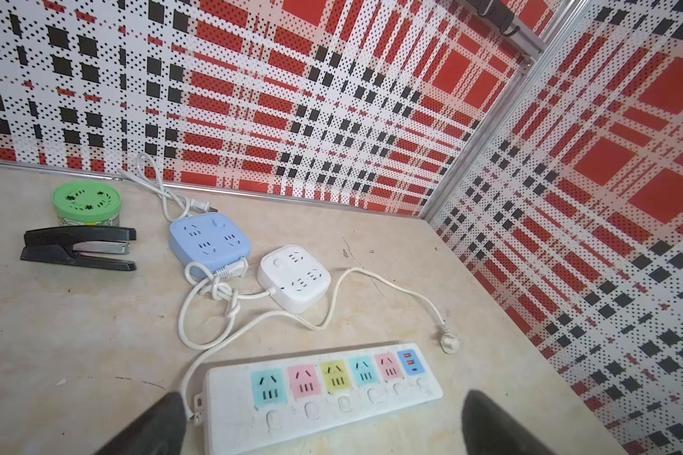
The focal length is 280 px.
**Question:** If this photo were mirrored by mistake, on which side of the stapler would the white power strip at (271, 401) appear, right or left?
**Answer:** left

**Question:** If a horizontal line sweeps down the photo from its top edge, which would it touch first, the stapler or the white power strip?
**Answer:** the stapler

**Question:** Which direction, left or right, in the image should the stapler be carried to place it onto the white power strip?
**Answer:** right

